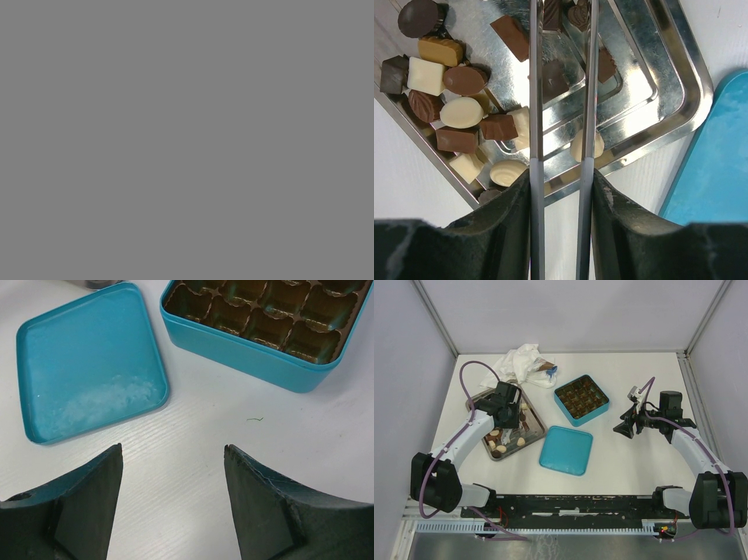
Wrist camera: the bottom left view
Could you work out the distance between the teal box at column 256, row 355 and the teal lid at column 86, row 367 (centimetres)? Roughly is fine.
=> 21
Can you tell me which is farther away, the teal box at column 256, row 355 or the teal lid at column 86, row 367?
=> teal lid
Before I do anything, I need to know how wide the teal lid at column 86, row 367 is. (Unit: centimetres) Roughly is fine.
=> 19
